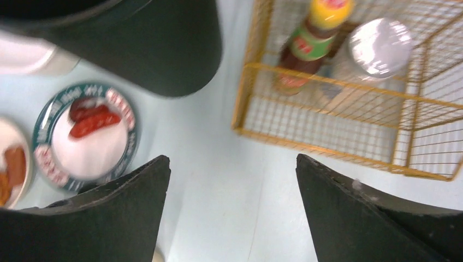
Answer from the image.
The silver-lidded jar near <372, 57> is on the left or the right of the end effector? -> Right for the silver-lidded jar near <372, 57>.
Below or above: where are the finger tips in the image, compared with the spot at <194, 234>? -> In the image, the finger tips are above the spot at <194, 234>.
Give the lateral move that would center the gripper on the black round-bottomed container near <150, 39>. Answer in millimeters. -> 77 millimeters left or so.
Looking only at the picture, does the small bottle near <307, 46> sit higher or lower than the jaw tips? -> The small bottle near <307, 46> is higher in the picture.
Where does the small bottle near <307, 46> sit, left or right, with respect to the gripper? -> Right for the small bottle near <307, 46>.
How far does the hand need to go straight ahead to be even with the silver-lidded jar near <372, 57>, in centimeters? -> About 11.1 centimeters.
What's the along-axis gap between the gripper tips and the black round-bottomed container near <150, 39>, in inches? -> Estimated 4.8 inches.
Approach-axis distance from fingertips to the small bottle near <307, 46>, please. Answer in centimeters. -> Roughly 12.9 centimeters.
